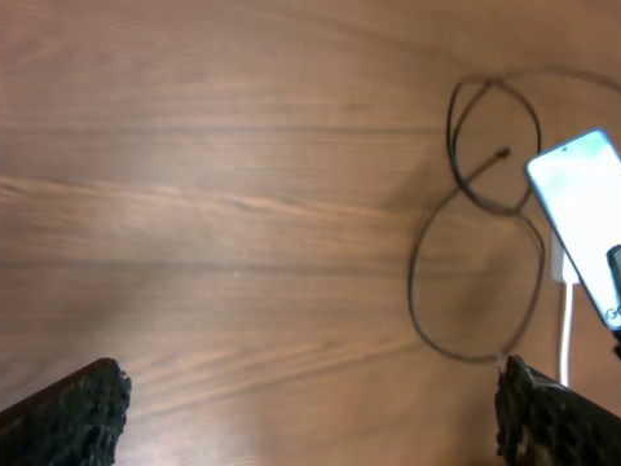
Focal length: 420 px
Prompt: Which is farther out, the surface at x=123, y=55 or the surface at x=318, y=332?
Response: The surface at x=318, y=332

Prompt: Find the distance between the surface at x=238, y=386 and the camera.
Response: 17.8 inches

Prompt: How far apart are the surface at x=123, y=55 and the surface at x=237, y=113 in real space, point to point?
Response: 4.6 inches

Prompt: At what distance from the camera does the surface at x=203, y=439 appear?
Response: 17.3 inches

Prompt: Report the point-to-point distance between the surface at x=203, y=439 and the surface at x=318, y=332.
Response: 6.5 inches

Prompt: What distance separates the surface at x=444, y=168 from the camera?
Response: 22.0 inches

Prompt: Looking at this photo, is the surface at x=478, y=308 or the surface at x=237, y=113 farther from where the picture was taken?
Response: The surface at x=478, y=308

